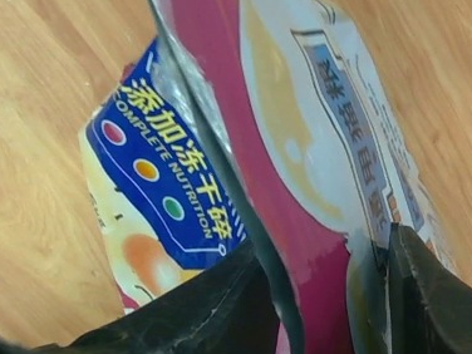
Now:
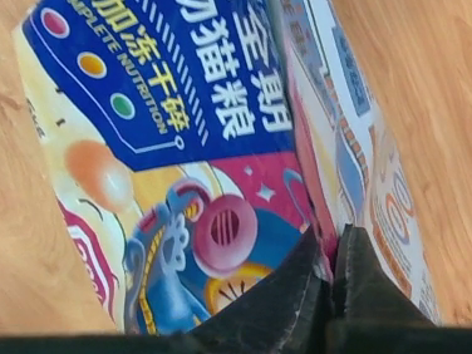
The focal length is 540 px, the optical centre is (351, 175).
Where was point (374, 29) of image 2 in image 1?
out of view
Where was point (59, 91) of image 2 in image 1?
moved
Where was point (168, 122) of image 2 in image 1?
moved
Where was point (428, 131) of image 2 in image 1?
[430, 76]
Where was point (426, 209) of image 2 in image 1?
[439, 161]
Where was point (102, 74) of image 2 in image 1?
moved
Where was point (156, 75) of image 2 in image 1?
moved
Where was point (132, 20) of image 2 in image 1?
moved
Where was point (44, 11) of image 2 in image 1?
moved
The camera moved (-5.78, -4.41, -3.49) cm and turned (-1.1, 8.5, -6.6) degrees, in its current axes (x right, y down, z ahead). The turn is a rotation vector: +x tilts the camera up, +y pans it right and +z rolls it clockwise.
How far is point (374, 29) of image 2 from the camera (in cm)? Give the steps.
Same point in image 1: out of view, so can't triangulate
Depth ~ 42.9 cm
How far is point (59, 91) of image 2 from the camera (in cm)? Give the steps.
Same point in image 1: it moved, so can't triangulate
Depth ~ 22.4 cm
